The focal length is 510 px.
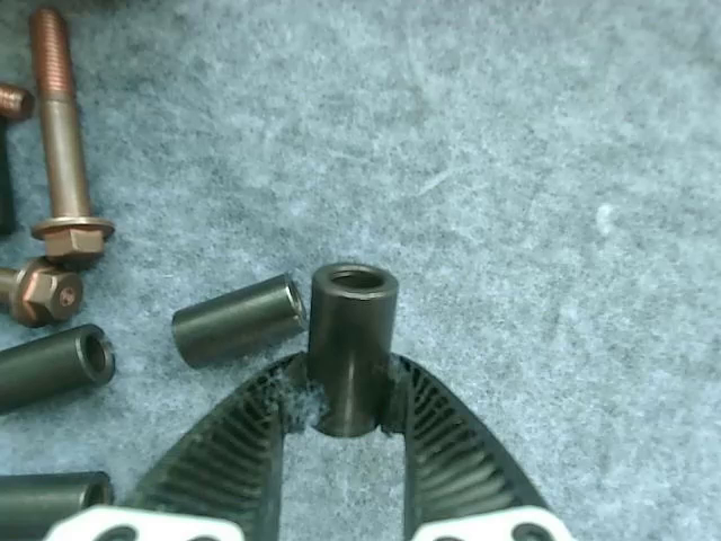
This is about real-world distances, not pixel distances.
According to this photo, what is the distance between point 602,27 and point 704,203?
63 mm

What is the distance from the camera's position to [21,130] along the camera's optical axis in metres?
0.153

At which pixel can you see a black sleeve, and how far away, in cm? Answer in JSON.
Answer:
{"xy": [352, 327], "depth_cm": 10.4}

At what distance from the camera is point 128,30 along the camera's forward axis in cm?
15.5

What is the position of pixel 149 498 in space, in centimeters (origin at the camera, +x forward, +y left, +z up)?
(7.8, 3.4, -3.5)

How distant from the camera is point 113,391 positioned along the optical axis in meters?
0.151

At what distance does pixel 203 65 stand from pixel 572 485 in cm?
16.9

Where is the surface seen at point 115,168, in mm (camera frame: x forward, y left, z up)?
(153, 78, 31)

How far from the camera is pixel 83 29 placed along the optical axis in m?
0.155

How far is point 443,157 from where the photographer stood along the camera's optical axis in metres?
0.156

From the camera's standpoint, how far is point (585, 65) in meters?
0.159

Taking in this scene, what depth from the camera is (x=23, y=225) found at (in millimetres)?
152

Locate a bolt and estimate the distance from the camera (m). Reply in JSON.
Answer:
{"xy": [62, 148], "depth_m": 0.144}

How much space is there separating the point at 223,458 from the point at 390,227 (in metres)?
0.086

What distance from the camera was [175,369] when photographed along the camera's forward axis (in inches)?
5.98

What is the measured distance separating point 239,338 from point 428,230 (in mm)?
64
